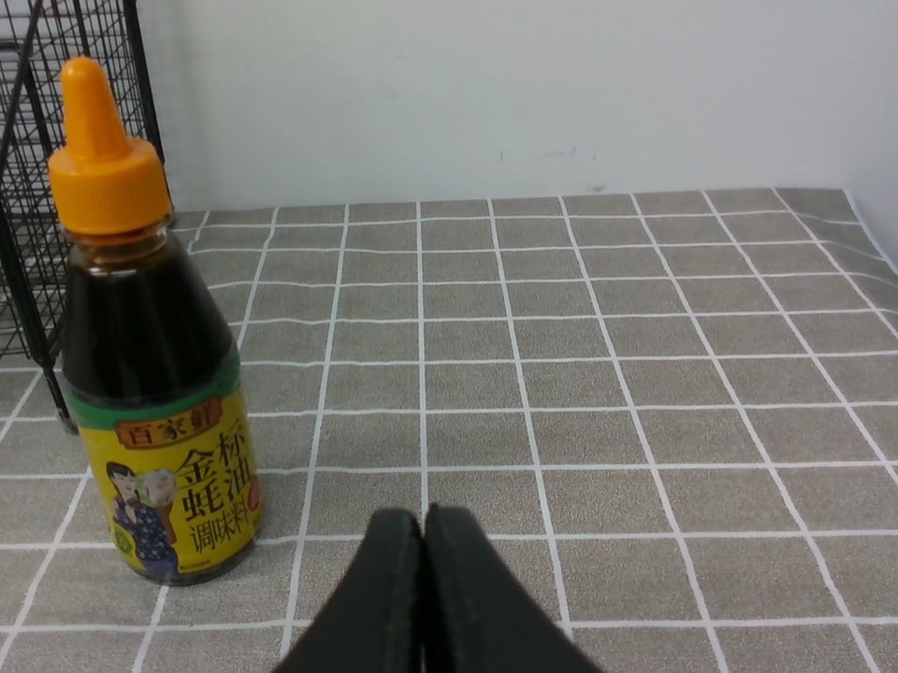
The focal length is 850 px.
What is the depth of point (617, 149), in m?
0.578
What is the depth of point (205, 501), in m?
0.298
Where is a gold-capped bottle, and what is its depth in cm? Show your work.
Location: (153, 391)
Edge pixels: (63, 343), (210, 297)
Span in pixels = √((210 − 63)² + (343 − 297)²) = 154 px
Actual span ≈ 4.8 cm
Depth = focal length × actual span ÷ span in pixels = 850 × 4.8 ÷ 154 = 26.5 cm
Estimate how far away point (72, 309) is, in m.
0.263
